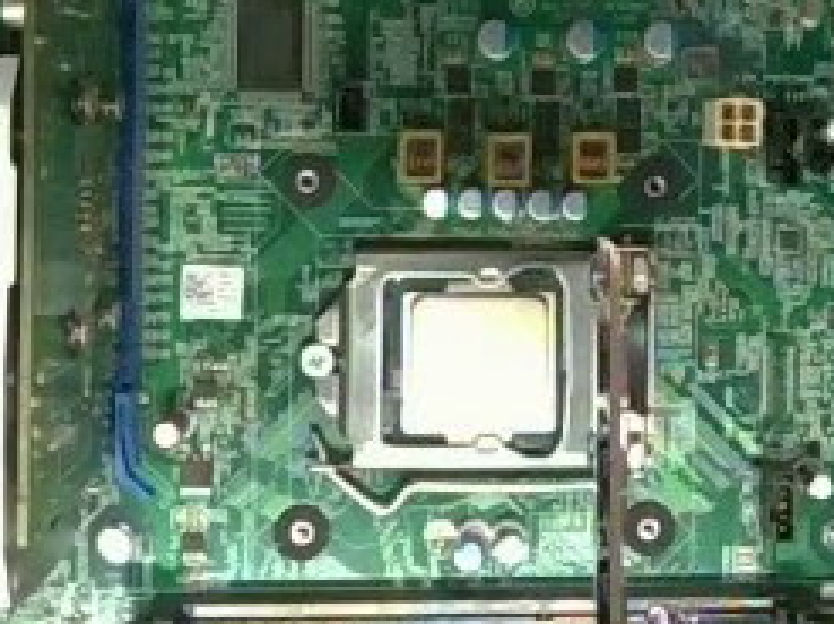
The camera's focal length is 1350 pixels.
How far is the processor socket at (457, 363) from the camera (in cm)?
28.7
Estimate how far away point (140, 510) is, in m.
0.286
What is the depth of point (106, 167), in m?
0.261
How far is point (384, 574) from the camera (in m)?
0.291
